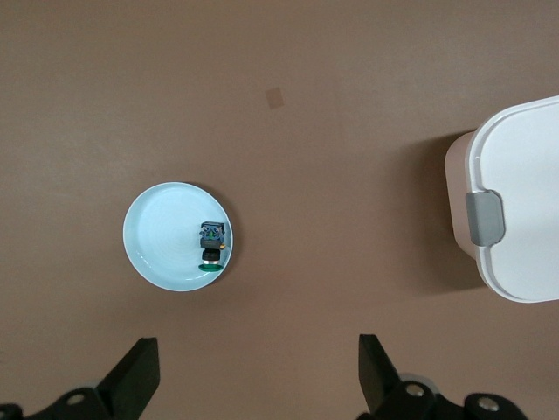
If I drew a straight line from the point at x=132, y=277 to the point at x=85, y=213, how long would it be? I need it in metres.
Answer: ~0.14 metres.
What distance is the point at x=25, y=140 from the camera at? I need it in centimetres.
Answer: ~56 centimetres.
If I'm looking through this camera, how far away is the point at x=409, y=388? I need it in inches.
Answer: ~4 inches.
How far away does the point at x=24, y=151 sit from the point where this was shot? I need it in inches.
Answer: ~22 inches.
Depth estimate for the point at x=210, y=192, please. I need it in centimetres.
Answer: ~56 centimetres.
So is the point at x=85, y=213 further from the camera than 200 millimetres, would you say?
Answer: Yep.
